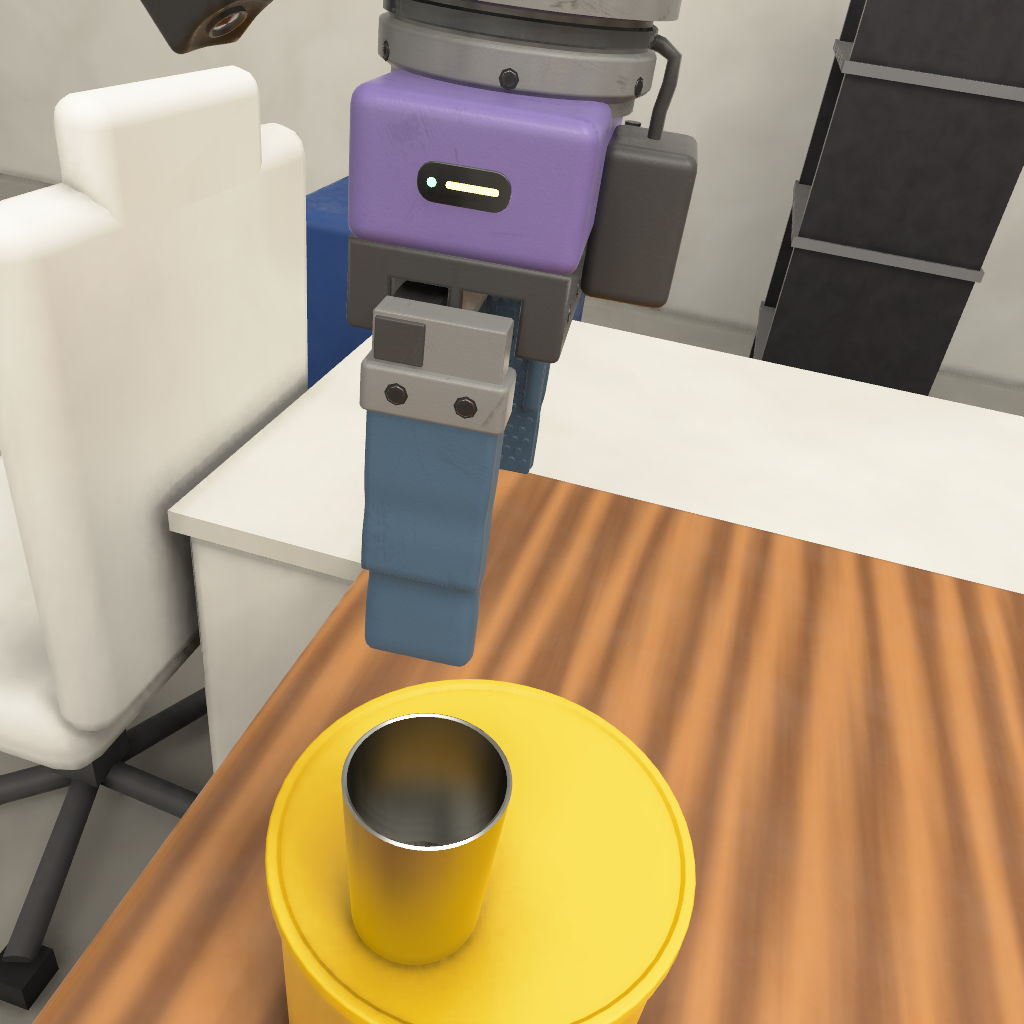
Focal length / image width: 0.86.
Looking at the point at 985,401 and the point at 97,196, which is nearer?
the point at 97,196

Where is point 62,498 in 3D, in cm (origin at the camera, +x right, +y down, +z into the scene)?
(-39.9, -1.2, 78.7)

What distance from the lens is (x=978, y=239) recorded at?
2133mm

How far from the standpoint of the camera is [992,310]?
3.408 m

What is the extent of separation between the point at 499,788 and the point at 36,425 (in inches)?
22.77

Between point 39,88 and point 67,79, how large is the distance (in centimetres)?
16.7

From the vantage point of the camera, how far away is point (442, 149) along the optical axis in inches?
6.84

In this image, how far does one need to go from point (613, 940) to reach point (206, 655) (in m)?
0.748

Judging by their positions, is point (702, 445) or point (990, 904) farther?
point (702, 445)

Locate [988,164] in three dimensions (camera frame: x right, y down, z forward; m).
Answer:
(1.099, -0.802, 2.049)

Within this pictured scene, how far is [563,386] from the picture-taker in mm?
1267

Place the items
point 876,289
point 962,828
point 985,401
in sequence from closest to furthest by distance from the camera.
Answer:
point 962,828
point 876,289
point 985,401

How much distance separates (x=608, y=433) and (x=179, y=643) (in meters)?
0.589

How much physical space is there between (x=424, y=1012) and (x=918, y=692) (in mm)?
542

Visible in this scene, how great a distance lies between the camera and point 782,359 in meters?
2.408

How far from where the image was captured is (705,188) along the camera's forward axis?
11.362 feet

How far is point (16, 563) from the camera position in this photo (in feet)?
3.782

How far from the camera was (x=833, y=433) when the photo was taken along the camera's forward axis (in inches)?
48.90

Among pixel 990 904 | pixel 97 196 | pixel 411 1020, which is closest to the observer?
pixel 411 1020

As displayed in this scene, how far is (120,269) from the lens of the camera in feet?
2.545

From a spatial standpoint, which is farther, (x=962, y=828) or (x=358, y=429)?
(x=358, y=429)

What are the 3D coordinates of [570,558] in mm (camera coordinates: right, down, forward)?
(56, 44, 843)

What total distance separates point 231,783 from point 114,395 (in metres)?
0.404
